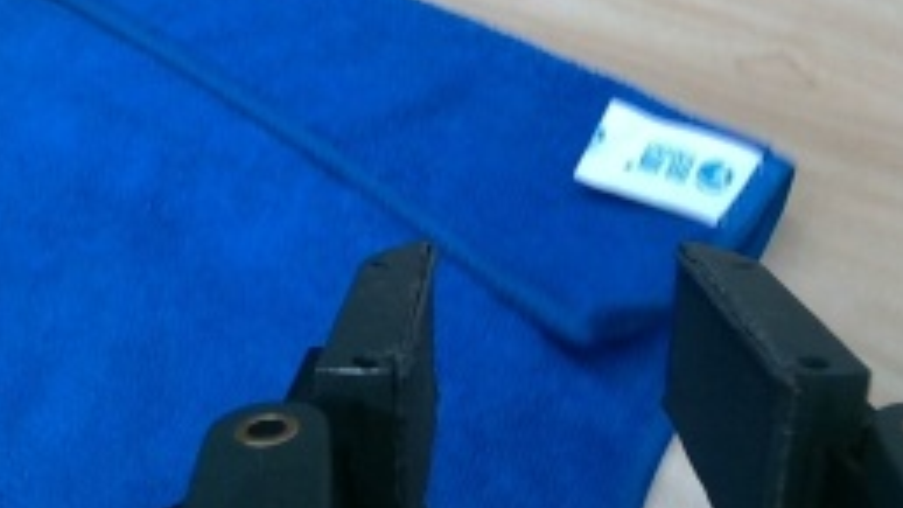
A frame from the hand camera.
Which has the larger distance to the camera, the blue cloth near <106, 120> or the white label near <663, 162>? blue cloth
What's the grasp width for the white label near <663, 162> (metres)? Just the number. 0.019
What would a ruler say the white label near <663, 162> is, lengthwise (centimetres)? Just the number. 3.4
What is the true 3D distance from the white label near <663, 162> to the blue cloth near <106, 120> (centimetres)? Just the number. 14.7
